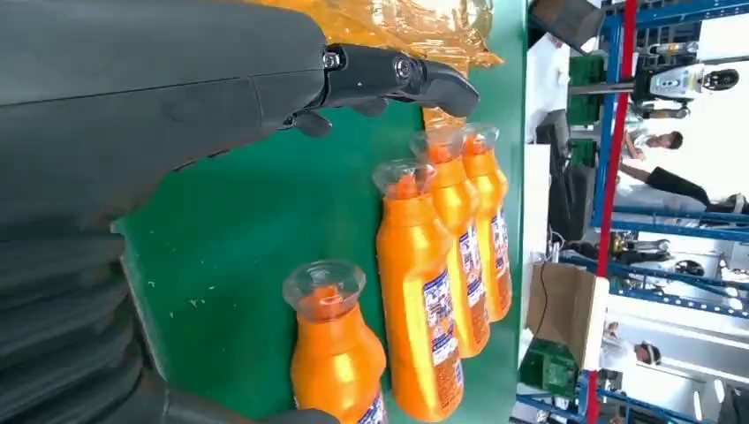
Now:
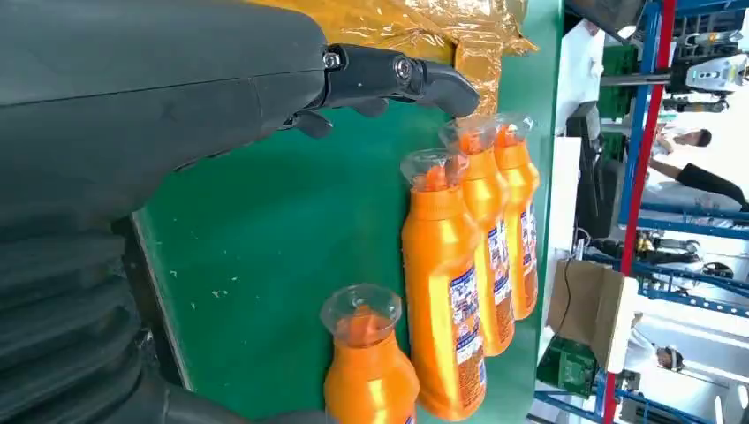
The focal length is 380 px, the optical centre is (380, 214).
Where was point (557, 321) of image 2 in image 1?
[536, 323]
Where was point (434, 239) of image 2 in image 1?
[406, 245]
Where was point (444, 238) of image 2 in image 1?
[417, 244]
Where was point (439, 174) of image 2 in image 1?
[409, 182]
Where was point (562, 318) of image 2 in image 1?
[540, 320]
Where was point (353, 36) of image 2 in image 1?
hidden
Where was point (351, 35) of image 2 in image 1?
hidden
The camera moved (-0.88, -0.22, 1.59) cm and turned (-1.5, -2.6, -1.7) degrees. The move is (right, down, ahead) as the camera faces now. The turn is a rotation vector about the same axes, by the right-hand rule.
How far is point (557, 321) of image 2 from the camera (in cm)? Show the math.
Same point in image 1: (536, 323)
Lens distortion: small
With the camera's turn undone = (536, 323) rotated by (1.5, 2.6, 1.7) degrees = (552, 319)
Shift in x = 552 − 557 = -5 px, too small to triangulate
Depth by eye ≈ 105.0 cm
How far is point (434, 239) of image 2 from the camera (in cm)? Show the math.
Same point in image 1: (406, 245)
Lens distortion: small
With the camera's turn undone = (406, 245) rotated by (1.5, 2.6, 1.7) degrees = (423, 236)
Shift in x = 423 − 434 = -11 px
Pixels from centre = 423 − 380 = 43 px
Depth = (focal length × move right − pixels from centre × move ahead) / shift = (380 × (-0.88) − 43 × 1.59) / (-11) = (-334.4 − 68.37) / (-11) = -402.77 / (-11) = 36.6 cm
